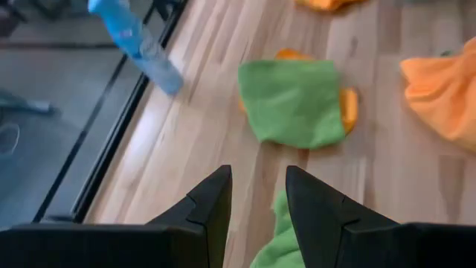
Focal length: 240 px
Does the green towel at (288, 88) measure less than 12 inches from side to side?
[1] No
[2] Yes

[2] Yes

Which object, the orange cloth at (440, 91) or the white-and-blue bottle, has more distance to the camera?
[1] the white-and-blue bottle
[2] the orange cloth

[1] the white-and-blue bottle

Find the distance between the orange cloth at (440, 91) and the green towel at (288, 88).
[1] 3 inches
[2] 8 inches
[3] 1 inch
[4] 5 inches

[2] 8 inches

